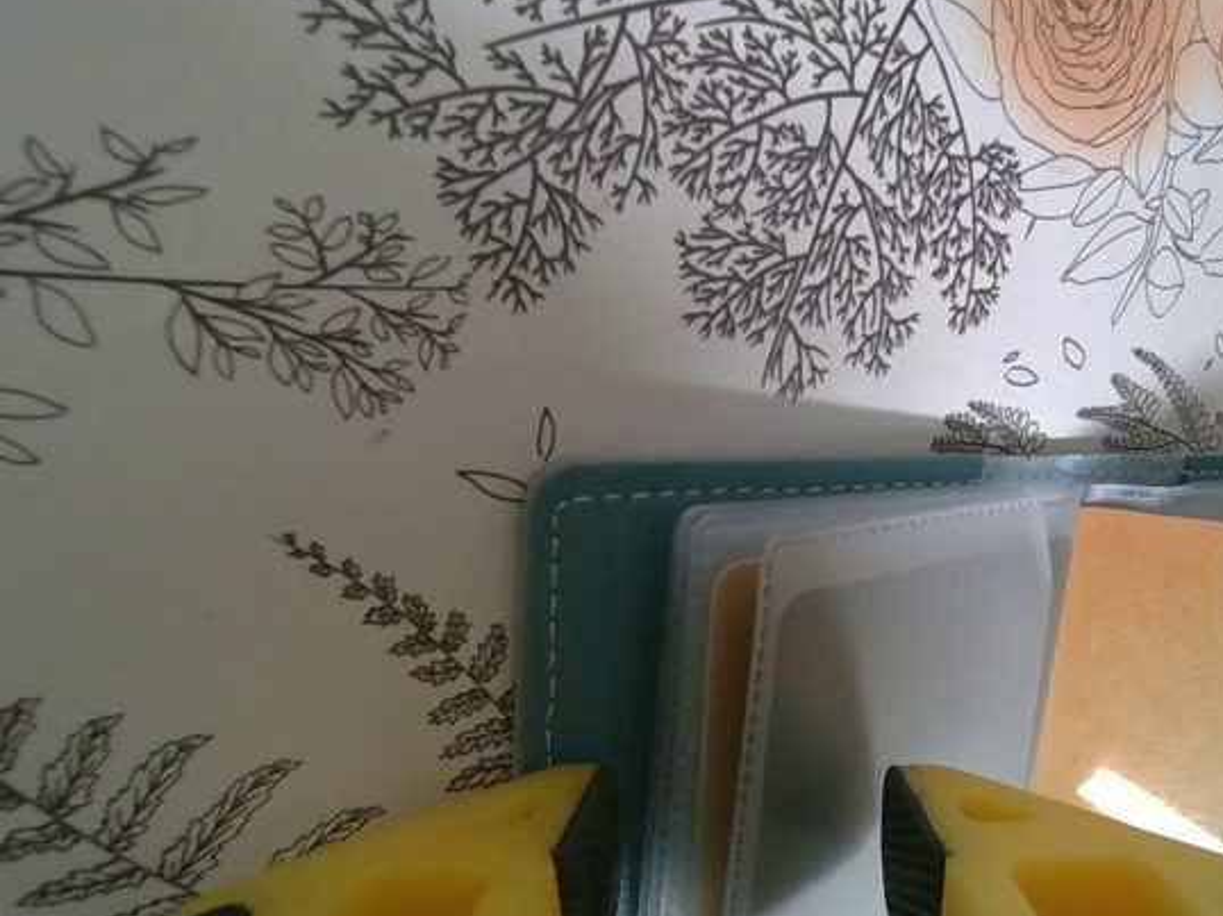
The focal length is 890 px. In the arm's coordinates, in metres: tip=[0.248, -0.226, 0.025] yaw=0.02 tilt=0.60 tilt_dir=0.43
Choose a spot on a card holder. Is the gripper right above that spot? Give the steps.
Card holder: at (583, 619)
Spot straight below the gripper: (736, 791)
Gap right in the picture ≈ -0.013 m
Gap up in the picture ≈ 0.021 m
Picture right, in the arm's axes = (cos(yaw), sin(yaw)) = (cos(0.02), sin(0.02)) = (1.000, 0.020)
Picture up, in the arm's axes = (-sin(yaw), cos(yaw)) = (-0.020, 1.000)
Move = gap right × picture right + gap up × picture up = -0.013 × (1.000, 0.020) + 0.021 × (-0.020, 1.000) = (-0.013, 0.021) m
Target = tip + move = (0.248, -0.226) + (-0.013, 0.021) = (0.235, -0.205) m
Length of the move = √((-0.013)² + 0.021²) = 0.025 m
Lined up (within 0.02 m)? 0.025 ≥ 0.02, so no
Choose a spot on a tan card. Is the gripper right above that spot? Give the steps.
Tan card: at (1171, 662)
Spot straight below the gripper: (736, 791)
Gap right in the picture ≈ 0.062 m
Gap up in the picture ≈ 0.004 m
Picture right, in the arm's axes = (cos(yaw), sin(yaw)) = (cos(0.02), sin(0.02)) = (1.000, 0.020)
Picture up, in the arm's axes = (-sin(yaw), cos(yaw)) = (-0.020, 1.000)
Move = gap right × picture right + gap up × picture up = 0.062 × (1.000, 0.020) + 0.004 × (-0.020, 1.000) = (0.062, 0.005) m
Target = tip + move = (0.248, -0.226) + (0.062, 0.005) = (0.310, -0.221) m
Length of the move = √(0.062² + 0.005²) = 0.062 m
Lined up (within 0.02 m)? 0.062 ≥ 0.02, so no
